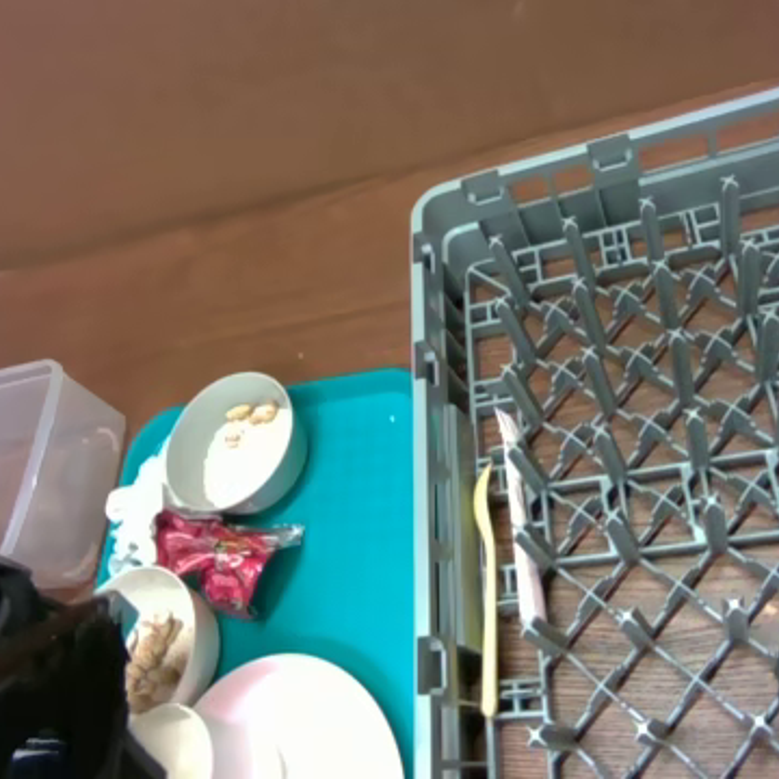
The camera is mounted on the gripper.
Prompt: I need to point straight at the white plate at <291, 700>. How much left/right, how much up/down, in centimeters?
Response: Translate 11.0 cm left and 32.2 cm down.

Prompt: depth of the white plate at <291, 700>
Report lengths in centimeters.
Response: I'd estimate 47.7 cm.

